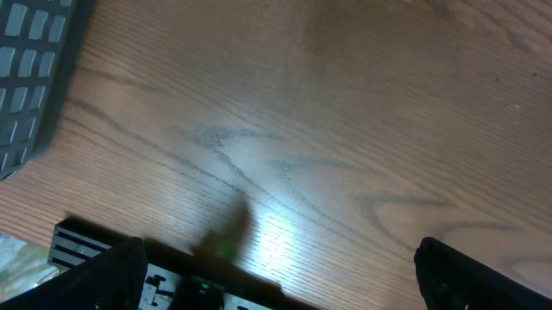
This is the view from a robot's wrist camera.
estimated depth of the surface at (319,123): 0.322 meters
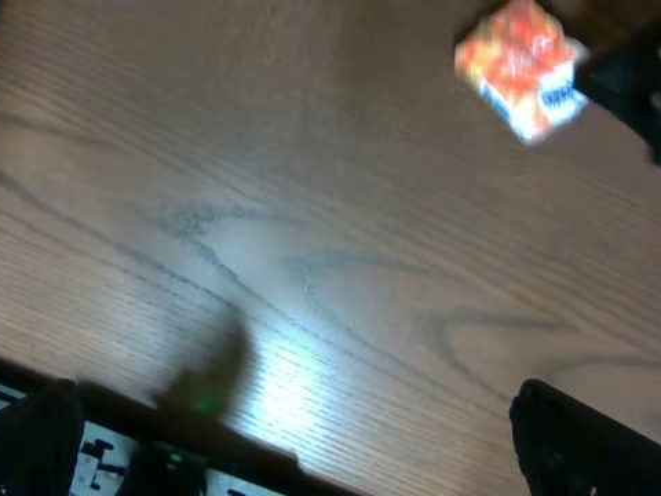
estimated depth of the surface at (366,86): 0.309 meters
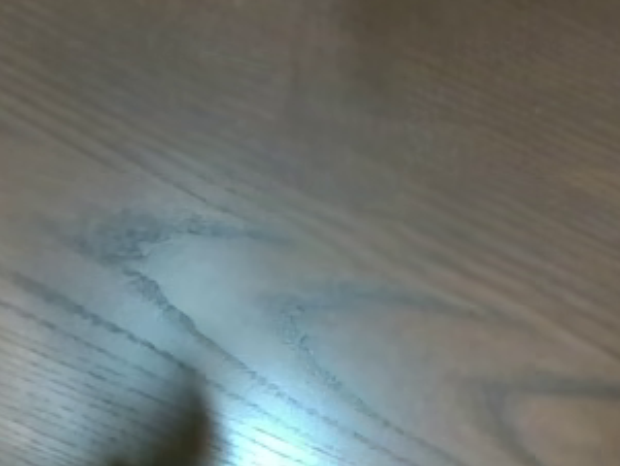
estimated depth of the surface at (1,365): 0.337 meters
